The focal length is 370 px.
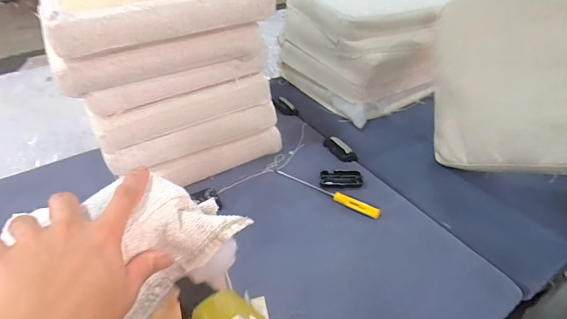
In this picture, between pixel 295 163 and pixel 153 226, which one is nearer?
pixel 153 226

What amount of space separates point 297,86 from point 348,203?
2.078 feet

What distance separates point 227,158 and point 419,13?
0.705 meters

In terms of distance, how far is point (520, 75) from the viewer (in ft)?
2.372

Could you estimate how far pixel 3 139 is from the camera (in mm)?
1572

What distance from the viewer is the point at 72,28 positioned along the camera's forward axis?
0.648 m

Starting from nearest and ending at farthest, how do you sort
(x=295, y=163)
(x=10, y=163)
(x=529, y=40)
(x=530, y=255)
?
(x=529, y=40)
(x=530, y=255)
(x=295, y=163)
(x=10, y=163)

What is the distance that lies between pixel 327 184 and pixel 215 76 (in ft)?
1.328

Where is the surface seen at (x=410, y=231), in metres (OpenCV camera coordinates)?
(0.290, 0.166, 0.850)

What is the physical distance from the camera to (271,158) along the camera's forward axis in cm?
108.3

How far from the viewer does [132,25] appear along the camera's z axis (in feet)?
2.310

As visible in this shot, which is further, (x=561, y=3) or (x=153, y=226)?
(x=561, y=3)

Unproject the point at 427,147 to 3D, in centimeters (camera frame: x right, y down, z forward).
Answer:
(41.0, -3.3, 105.4)

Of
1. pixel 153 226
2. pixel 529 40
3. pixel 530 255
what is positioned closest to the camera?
pixel 153 226

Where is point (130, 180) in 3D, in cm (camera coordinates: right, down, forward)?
(-14.0, 1.9, 33.9)

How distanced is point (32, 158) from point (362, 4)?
138.4 cm

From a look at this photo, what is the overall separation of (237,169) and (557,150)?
73.5cm

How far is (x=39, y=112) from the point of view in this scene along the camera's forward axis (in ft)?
5.755

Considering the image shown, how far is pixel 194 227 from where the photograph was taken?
35.0cm

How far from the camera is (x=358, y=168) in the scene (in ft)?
3.339

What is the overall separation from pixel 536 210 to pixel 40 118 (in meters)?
1.924

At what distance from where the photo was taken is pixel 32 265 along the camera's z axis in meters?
0.241
